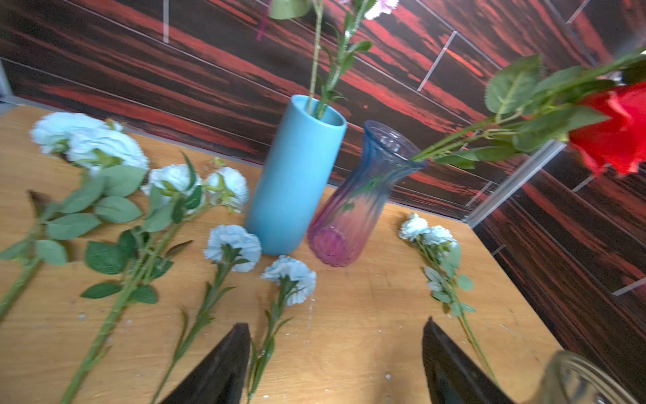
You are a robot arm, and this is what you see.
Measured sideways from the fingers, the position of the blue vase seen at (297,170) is 4.0 cm to the left.
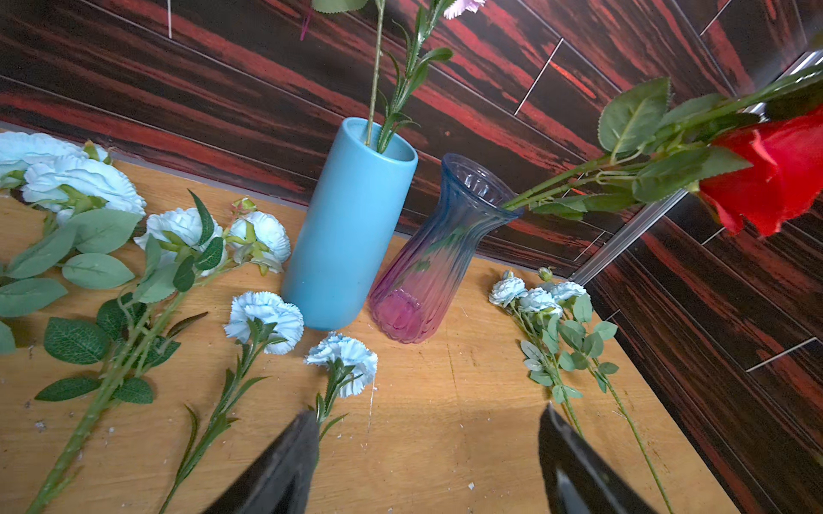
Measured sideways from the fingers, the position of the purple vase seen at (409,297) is 1.3 cm to the left.
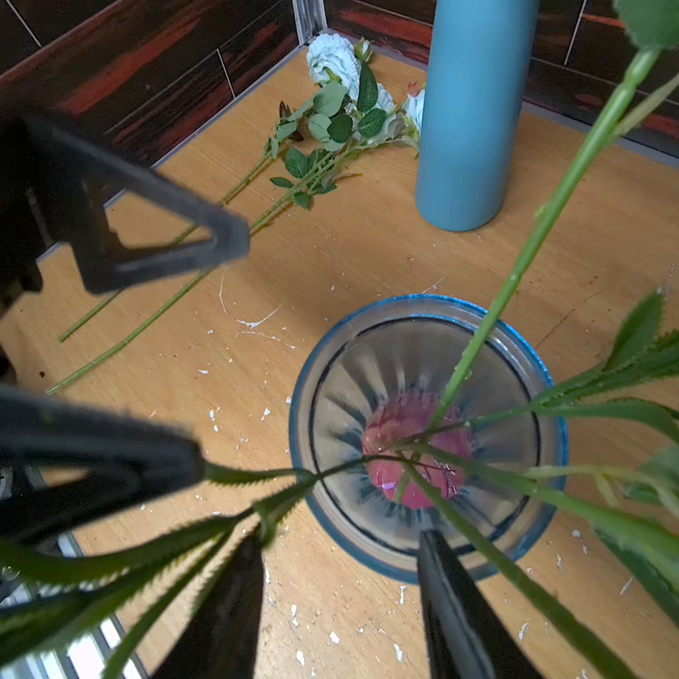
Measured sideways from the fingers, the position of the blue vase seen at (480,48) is 11.4 cm to the right.
